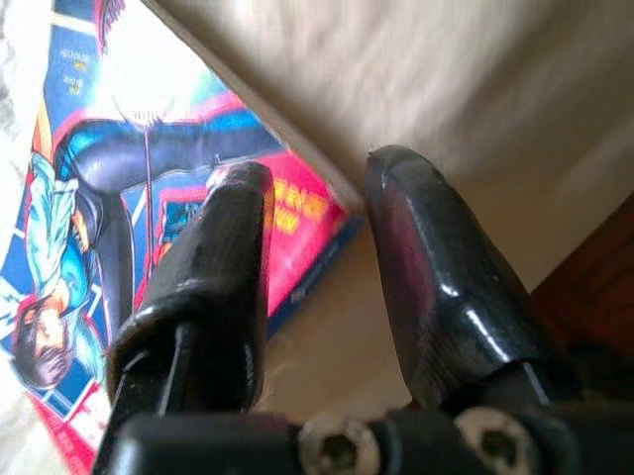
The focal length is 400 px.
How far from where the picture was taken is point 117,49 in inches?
5.81

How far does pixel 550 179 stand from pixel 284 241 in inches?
2.96

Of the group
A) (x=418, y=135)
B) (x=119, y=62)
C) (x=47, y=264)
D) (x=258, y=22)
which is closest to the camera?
(x=418, y=135)

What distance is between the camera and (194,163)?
13.7 centimetres

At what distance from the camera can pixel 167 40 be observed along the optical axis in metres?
0.134

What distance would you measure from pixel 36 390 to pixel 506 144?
248 mm

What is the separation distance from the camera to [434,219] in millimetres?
64

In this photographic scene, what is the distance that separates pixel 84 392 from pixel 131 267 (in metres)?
0.075

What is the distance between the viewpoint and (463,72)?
0.097m

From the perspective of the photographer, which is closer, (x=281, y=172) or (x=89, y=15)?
(x=281, y=172)

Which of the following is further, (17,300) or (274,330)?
(17,300)

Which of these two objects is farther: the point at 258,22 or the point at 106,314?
the point at 106,314

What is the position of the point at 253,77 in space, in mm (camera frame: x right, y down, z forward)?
(-19, -51, 130)

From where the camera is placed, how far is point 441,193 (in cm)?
7.3

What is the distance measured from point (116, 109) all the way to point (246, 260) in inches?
4.85

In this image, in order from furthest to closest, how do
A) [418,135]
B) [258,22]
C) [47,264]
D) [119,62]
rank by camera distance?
[47,264], [119,62], [258,22], [418,135]

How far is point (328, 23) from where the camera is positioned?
11.2 cm

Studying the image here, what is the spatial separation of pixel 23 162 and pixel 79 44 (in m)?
0.073

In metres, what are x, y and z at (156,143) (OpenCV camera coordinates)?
(-0.057, -0.033, 0.145)

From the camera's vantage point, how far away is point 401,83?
0.105 meters

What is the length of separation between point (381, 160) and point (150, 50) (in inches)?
3.83

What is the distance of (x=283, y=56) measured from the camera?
123 millimetres

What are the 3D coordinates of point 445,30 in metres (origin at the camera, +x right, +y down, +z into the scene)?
(0.033, -0.050, 0.097)
